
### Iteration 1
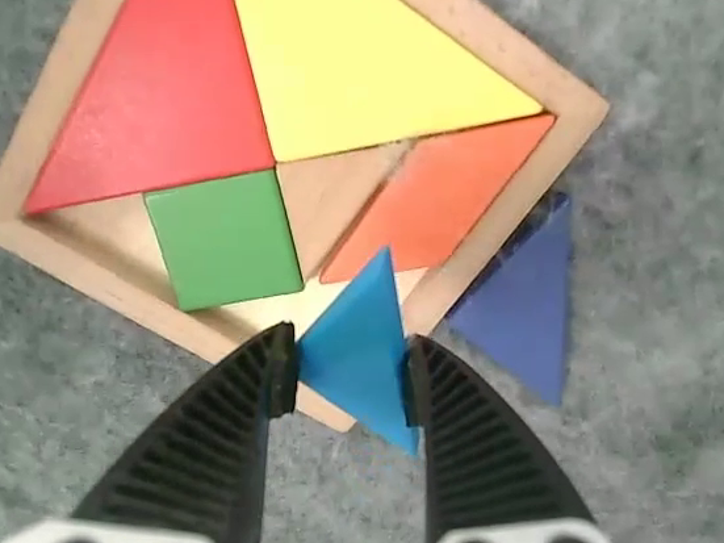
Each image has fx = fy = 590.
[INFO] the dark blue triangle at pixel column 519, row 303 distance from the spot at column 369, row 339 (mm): 62
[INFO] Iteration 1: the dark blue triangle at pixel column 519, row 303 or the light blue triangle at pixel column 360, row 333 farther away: dark blue triangle
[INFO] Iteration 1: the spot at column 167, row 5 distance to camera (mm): 141

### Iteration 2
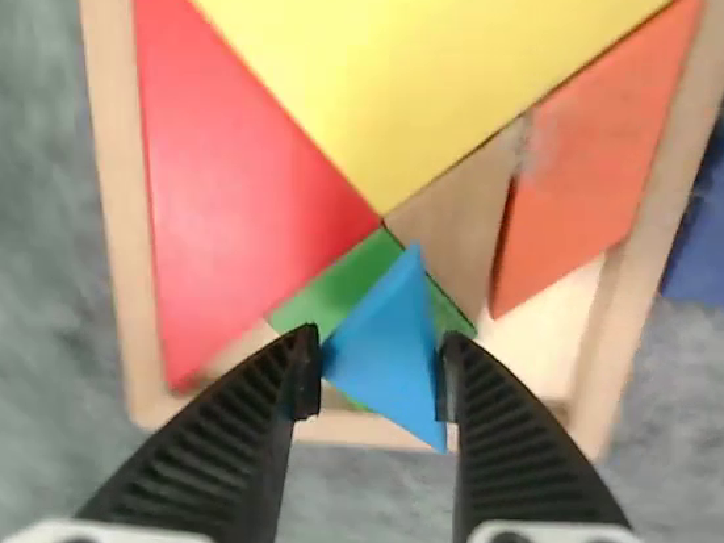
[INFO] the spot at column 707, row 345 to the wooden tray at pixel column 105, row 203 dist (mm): 145
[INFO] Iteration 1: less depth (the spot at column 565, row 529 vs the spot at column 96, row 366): spot at column 565, row 529

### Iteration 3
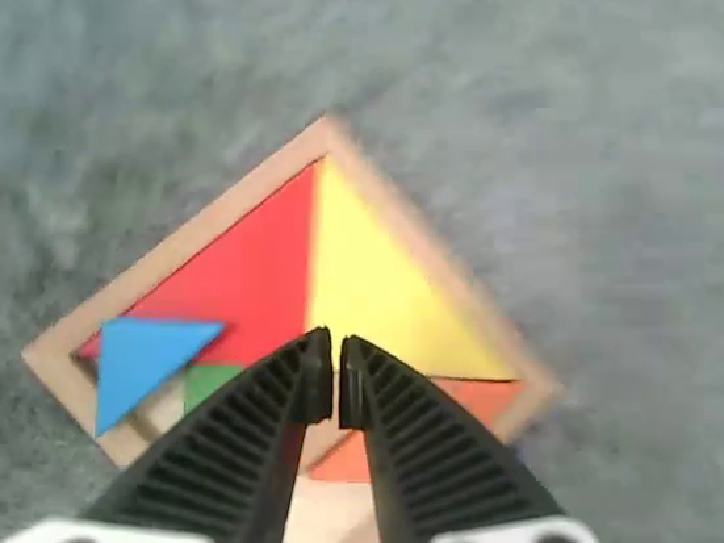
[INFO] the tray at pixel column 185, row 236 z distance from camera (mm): 190
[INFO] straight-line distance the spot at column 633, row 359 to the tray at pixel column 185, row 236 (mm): 163
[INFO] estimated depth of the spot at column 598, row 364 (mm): 213
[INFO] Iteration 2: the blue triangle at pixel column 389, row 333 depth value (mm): 119
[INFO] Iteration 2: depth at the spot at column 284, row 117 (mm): 117

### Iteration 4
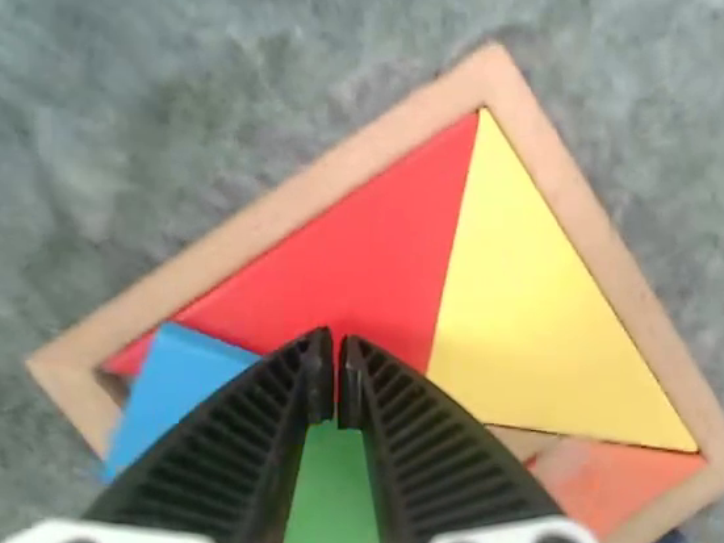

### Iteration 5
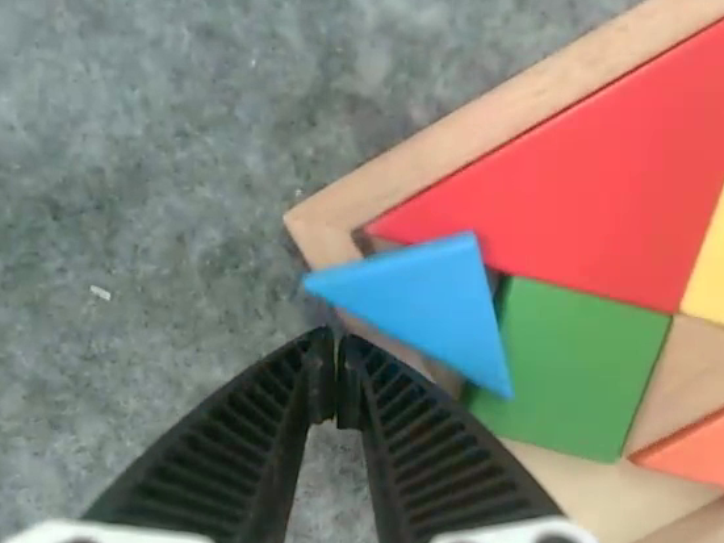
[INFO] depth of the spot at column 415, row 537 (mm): 81
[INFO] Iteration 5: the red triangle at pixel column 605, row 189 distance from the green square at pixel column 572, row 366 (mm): 38
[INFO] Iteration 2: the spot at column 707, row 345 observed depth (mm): 145
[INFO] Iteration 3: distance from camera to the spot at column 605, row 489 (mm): 211
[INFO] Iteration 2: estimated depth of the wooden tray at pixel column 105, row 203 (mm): 128
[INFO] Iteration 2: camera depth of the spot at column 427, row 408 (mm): 124
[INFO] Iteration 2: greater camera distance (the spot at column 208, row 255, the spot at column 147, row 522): spot at column 208, row 255
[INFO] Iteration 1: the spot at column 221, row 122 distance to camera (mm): 150
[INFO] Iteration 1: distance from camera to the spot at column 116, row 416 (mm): 196
